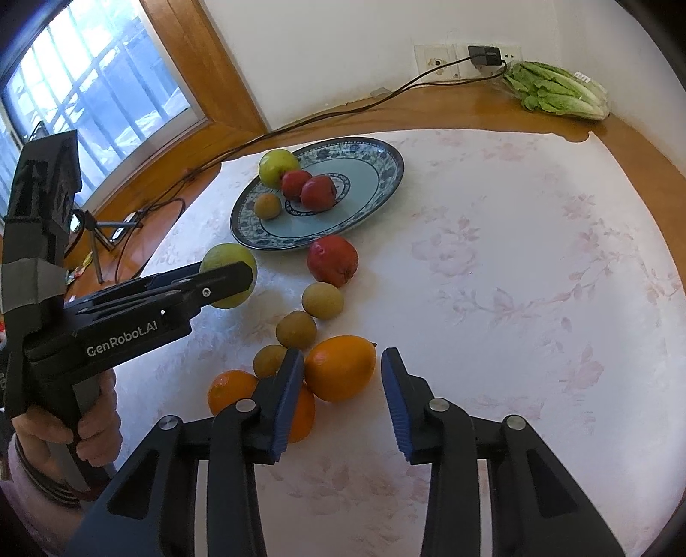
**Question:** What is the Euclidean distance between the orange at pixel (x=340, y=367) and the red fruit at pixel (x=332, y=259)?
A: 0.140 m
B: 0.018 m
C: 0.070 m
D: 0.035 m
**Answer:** C

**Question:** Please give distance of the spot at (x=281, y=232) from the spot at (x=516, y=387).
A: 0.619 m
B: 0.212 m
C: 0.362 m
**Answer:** B

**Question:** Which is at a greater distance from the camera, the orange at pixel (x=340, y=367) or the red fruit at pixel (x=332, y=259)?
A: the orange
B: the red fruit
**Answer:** B

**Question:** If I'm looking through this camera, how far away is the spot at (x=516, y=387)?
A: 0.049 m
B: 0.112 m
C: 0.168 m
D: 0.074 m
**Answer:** B

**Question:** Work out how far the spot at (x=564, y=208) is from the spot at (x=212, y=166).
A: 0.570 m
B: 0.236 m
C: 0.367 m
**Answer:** A

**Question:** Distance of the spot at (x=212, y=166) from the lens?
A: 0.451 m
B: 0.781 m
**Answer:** A

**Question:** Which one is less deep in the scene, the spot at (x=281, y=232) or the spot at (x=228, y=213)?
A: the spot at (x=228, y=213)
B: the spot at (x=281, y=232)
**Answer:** B

